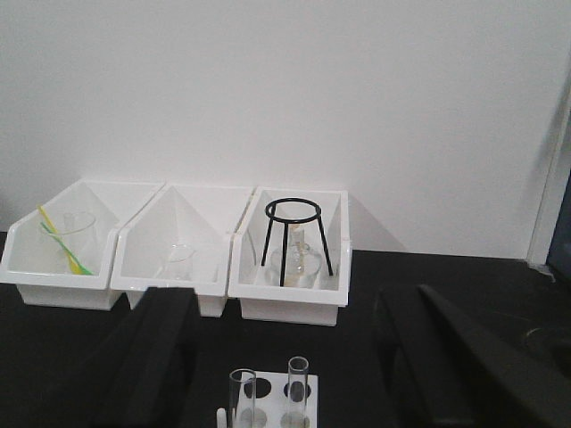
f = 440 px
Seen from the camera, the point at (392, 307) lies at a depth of 101 mm.
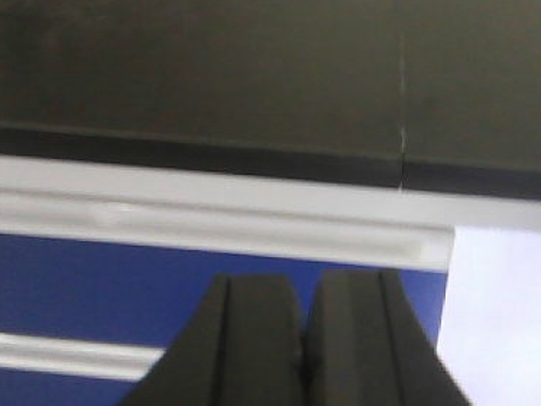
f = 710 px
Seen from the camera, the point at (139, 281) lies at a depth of 551 mm.
